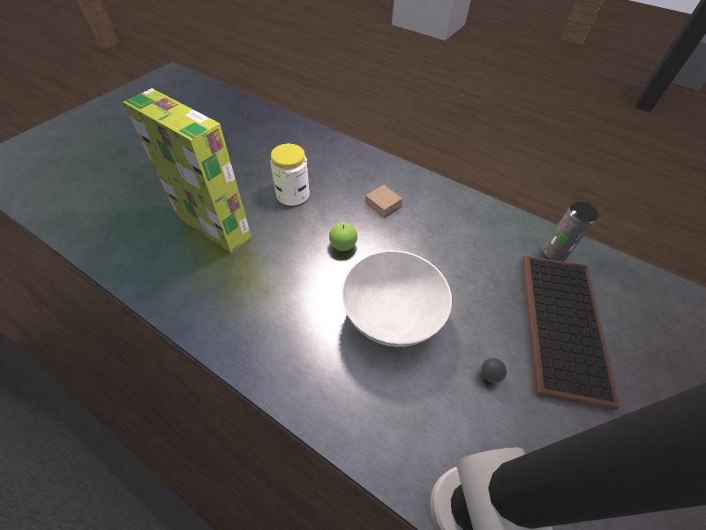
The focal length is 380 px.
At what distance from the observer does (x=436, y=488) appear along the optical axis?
532 mm

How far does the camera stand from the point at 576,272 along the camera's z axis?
2.593 ft

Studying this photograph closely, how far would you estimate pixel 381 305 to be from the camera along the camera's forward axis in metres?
0.741

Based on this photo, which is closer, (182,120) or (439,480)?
(439,480)

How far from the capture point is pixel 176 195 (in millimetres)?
783

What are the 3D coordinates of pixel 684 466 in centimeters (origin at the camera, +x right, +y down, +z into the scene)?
(19.8, 12.0, 22.6)

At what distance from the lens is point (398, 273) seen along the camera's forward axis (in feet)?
2.485

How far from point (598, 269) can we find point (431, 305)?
39.5cm

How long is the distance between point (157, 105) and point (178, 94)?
642 mm

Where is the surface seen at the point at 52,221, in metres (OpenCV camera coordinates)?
(-0.676, -0.098, 0.854)

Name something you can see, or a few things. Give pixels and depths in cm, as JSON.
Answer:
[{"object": "jar", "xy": [289, 174], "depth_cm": 82.4}, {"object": "keyboard", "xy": [567, 334], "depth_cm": 69.9}, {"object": "bowl", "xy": [396, 298], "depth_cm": 75.2}, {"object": "ball", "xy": [493, 370], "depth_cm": 63.1}]

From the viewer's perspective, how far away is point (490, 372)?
2.077 feet

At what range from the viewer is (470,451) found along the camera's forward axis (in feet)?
1.936

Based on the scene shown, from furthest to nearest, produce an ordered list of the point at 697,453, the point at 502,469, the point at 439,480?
the point at 439,480, the point at 502,469, the point at 697,453

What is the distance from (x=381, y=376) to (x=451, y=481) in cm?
18.9

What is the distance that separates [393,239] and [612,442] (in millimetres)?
613

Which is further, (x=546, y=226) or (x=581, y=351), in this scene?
(x=546, y=226)

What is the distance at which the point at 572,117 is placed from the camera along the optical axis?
2.303m
